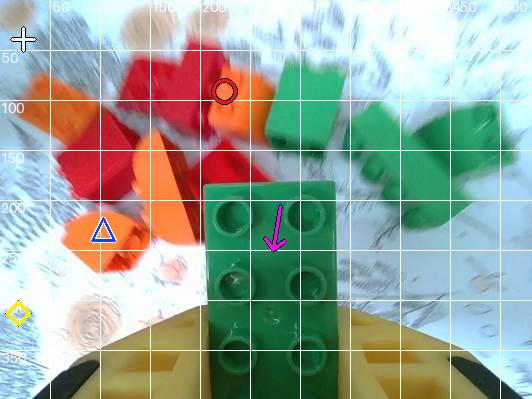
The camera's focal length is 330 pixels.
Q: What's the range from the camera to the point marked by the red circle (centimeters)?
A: 17.0
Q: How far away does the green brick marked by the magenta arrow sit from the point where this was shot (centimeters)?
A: 7.3
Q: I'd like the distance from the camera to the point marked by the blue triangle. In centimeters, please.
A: 16.3
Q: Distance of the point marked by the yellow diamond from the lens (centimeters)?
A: 19.5
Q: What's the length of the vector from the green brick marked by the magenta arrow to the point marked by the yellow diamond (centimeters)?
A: 20.5
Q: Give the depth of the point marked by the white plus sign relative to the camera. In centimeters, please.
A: 23.1
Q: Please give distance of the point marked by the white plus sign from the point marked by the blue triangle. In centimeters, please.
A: 17.3
